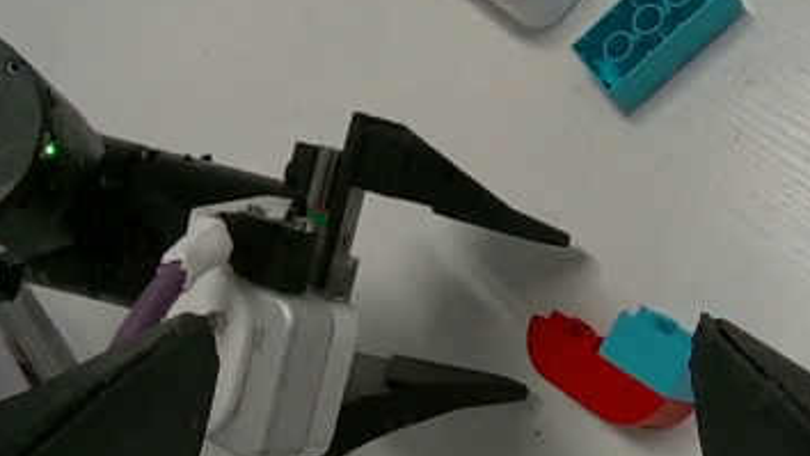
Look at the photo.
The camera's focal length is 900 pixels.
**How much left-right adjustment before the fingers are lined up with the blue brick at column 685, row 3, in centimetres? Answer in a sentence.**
The lateral offset of the blue brick at column 685, row 3 from the gripper fingertips is 8.2 centimetres right.

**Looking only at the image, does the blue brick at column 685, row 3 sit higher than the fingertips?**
Yes.

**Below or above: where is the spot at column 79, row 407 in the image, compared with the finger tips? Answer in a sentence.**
In the image, the spot at column 79, row 407 is below the finger tips.

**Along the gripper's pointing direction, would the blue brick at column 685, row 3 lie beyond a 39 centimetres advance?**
No

